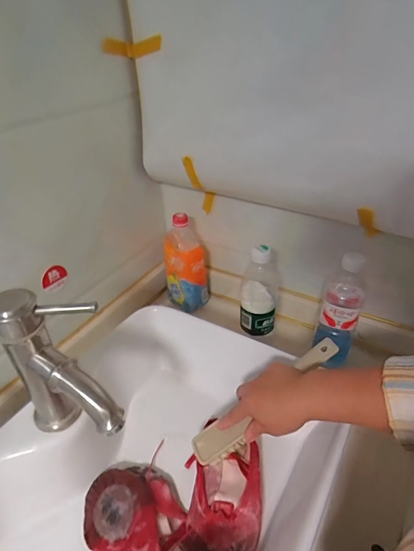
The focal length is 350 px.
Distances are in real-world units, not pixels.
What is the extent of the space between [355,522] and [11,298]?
1.599 feet

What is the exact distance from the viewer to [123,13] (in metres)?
0.558

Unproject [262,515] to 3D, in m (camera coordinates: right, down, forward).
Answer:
(0.065, 0.282, 0.414)

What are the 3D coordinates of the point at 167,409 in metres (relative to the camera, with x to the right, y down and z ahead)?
(-0.063, 0.213, 0.561)

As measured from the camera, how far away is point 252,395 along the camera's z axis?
0.427 metres

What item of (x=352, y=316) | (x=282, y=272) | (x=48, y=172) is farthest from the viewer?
(x=282, y=272)

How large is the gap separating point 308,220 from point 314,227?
17 mm

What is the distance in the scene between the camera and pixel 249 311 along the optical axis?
606 millimetres

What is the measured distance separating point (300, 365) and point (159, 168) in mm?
439

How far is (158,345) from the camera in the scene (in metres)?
0.609

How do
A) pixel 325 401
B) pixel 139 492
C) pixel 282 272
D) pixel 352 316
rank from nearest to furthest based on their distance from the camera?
pixel 325 401
pixel 139 492
pixel 352 316
pixel 282 272

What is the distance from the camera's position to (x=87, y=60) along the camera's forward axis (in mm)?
546

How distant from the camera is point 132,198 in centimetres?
73.8

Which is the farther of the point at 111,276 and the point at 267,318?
the point at 111,276

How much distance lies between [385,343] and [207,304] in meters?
0.364

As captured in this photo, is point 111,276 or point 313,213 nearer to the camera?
point 313,213

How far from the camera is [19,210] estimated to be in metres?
0.655

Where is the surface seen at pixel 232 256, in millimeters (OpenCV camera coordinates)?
(55, -41, 759)

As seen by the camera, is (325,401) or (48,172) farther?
(48,172)

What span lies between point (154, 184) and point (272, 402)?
51.4 centimetres

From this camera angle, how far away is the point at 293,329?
0.722 metres

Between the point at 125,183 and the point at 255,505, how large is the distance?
1.942ft

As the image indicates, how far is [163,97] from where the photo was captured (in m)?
0.576
